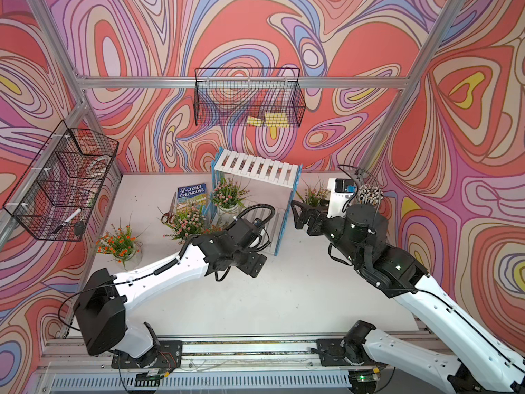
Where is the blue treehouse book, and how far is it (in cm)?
(188, 197), 111.0 cm
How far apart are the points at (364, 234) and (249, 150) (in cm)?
78.7
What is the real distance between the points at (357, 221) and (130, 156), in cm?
103.1
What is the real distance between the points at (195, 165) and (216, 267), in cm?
76.3
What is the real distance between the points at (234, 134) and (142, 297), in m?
0.832
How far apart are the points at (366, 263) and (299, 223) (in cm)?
15.9
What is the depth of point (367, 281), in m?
0.481
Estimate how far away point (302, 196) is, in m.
0.997
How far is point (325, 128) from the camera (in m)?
1.087
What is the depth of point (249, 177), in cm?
84.7
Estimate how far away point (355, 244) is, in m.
0.487
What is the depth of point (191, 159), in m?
1.204
